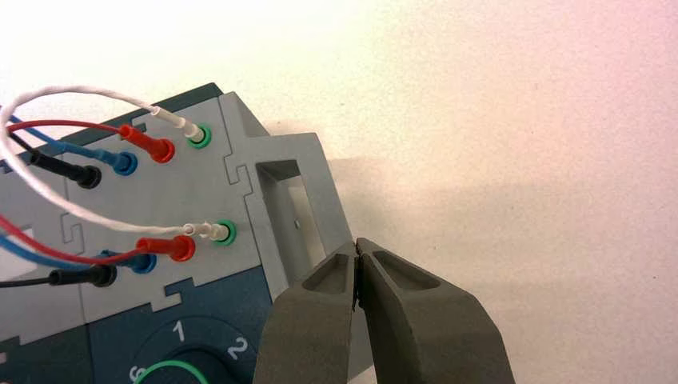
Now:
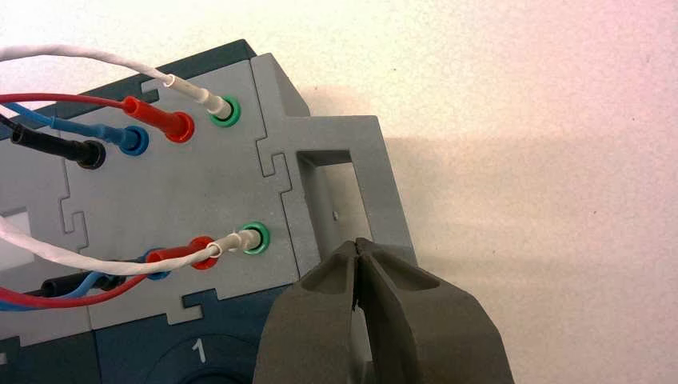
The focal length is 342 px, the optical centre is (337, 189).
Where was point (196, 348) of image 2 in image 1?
[176, 329]
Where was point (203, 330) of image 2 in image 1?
[182, 314]
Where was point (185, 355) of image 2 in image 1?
[167, 337]
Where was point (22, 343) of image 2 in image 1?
[22, 342]
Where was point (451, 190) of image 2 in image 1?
[395, 198]
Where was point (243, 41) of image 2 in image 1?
[213, 83]
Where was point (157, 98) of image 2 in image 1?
[144, 130]
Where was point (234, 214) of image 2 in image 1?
[207, 215]
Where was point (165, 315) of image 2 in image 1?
[149, 304]
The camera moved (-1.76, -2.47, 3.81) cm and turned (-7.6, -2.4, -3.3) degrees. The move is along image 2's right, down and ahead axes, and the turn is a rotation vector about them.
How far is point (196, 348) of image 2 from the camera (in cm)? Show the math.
In image 1: (176, 329)
Lens distortion: small
Corrected for the turn = (176, 329) rotated by (7.6, 2.4, 3.3) degrees = (193, 268)
Parallax in y = 268 - 348 = -80 px
Pixels from centre = 268 - 189 = 79 px
Depth = (focal length * move down - pixels from centre * move ahead) / parallax = (342 * (-2.47) - 79 * 3.81) / (-80) = (-844.74 - 300.99) / (-80) = -1145.73 / (-80) = 14.3 cm
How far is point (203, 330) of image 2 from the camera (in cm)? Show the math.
In image 1: (182, 314)
Lens distortion: small
Corrected for the turn = (182, 314) rotated by (7.6, 2.4, 3.3) degrees = (199, 255)
Parallax in y = 255 - 330 = -75 px
Pixels from centre = 255 - 189 = 66 px
Depth = (focal length * move down - pixels from centre * move ahead) / parallax = (342 * (-2.47) - 66 * 3.81) / (-75) = (-844.74 - 251.46) / (-75) = -1096.2 / (-75) = 14.6 cm
